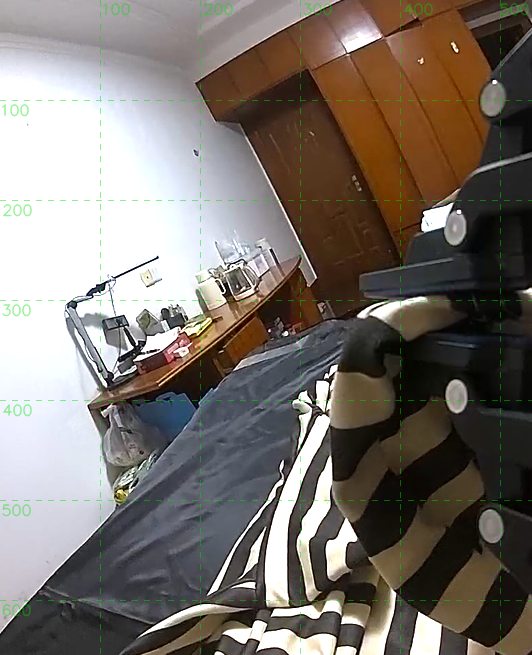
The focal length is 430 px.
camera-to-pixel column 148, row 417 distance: 5.6 ft
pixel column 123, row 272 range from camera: 7.1 ft
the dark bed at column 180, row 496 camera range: 1.4 ft
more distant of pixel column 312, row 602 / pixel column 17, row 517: Pixel column 17, row 517
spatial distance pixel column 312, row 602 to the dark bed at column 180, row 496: 0.9 ft
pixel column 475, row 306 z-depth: 0.3 ft
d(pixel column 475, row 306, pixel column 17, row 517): 5.4 ft
